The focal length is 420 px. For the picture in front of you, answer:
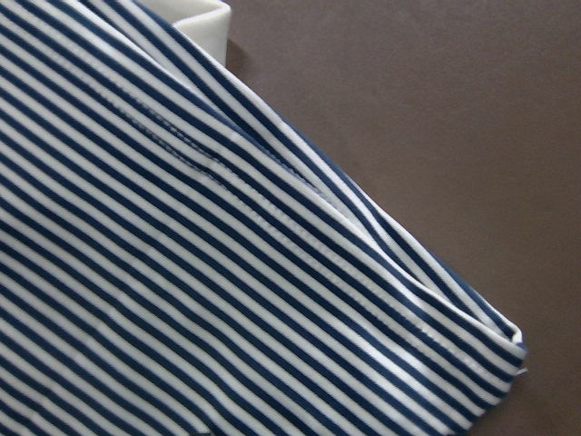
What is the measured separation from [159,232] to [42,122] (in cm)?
5.6

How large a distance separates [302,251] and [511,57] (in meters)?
0.112

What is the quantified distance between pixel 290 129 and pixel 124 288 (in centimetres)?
8.1

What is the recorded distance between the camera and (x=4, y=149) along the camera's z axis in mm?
146

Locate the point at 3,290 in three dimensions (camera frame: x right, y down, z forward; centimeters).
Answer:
(-10.1, 2.6, 14.6)

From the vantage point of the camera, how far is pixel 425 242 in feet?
0.516

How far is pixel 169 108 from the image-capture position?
5.71 inches

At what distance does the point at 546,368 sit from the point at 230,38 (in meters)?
0.171

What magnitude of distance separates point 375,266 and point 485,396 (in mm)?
59

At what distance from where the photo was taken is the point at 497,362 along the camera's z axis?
0.482 feet

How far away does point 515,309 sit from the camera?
15.6 cm

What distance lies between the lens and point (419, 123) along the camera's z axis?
16.1 cm

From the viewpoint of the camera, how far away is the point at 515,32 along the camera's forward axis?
16.5cm

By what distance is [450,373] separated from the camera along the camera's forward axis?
14.9 centimetres

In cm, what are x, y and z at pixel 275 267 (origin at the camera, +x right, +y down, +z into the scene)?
(-0.6, 1.8, 15.0)

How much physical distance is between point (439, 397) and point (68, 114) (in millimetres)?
164

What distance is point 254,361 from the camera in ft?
0.480

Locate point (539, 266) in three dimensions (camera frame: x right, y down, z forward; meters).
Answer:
(0.094, 0.019, 0.158)
